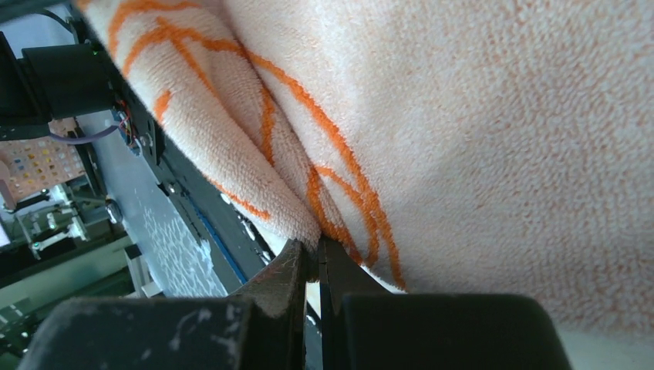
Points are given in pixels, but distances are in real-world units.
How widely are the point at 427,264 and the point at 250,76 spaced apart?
0.101 m

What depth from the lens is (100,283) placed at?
3972mm

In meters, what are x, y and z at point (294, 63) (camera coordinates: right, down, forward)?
(-0.012, -0.047, 0.125)

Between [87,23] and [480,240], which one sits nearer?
[480,240]

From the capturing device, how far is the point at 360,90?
0.108 metres

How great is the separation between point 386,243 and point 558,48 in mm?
78

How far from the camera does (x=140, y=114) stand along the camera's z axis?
0.303 meters

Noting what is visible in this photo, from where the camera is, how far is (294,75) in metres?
0.127

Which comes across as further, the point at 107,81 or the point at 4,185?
the point at 4,185

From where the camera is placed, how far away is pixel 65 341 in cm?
3.1

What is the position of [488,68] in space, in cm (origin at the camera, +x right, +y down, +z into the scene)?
(4.0, -3.0, 8.3)

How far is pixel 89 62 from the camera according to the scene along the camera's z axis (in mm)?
303

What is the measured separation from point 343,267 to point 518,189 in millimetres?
52

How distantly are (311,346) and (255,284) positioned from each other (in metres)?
0.173

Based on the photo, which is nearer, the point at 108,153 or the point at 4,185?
the point at 108,153

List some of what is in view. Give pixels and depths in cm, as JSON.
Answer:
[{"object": "peach cloth", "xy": [463, 131], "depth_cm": 9.1}]

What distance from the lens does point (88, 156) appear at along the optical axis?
655 millimetres

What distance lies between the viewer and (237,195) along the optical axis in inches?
5.00
